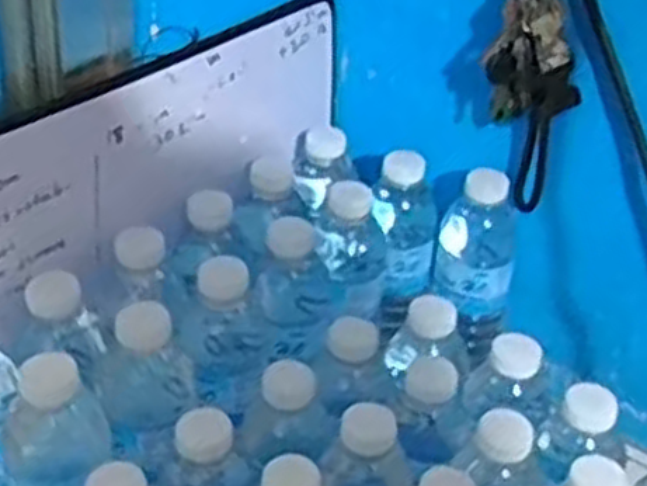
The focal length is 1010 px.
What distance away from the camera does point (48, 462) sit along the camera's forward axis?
58.9 centimetres

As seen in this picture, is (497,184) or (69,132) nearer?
(69,132)

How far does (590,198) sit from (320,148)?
20.7cm

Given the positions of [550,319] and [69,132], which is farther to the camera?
[550,319]

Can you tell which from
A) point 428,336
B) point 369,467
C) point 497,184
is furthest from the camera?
point 497,184

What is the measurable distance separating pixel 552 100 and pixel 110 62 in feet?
0.965

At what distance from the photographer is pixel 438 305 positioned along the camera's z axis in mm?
681

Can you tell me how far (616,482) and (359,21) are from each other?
40.2cm

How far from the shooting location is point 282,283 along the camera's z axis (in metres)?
0.715

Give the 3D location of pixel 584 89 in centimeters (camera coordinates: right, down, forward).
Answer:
(18.1, -10.7, 68.6)

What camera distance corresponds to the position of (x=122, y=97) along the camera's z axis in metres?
0.647

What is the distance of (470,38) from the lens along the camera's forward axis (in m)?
0.738

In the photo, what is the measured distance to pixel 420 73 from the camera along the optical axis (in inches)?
30.70

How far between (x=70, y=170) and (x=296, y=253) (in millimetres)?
157

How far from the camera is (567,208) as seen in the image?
2.424 ft

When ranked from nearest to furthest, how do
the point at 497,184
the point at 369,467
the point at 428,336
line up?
the point at 369,467 < the point at 428,336 < the point at 497,184

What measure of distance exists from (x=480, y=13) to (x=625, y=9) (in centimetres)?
10.7

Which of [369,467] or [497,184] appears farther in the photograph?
[497,184]

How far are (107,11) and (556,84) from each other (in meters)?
0.299

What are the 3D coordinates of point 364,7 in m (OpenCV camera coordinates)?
(0.032, -0.185, 0.779)

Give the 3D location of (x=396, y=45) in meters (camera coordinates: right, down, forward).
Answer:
(0.058, -0.155, 0.780)

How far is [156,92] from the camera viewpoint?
26.28 inches

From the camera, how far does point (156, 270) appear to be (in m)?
0.666
